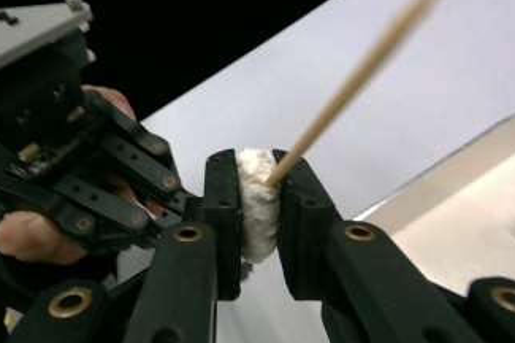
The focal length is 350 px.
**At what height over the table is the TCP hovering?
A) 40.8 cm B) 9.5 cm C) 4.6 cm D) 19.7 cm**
B) 9.5 cm

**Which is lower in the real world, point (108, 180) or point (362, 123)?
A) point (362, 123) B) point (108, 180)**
A) point (362, 123)

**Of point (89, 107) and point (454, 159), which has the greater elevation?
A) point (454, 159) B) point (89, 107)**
B) point (89, 107)

